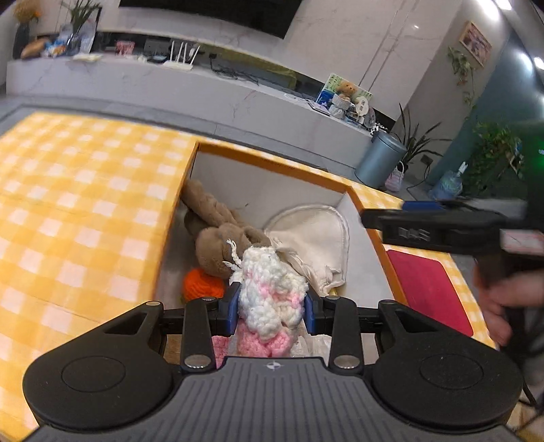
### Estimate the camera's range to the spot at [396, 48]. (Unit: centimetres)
approx. 140.9 cm

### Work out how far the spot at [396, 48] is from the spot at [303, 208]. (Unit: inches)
approx. 75.9 in

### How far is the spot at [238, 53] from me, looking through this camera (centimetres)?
approx. 144.2 cm

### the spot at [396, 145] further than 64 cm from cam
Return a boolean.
true

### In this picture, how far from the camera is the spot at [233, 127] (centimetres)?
approx. 157.3 cm

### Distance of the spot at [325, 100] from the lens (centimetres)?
approx. 169.6 cm

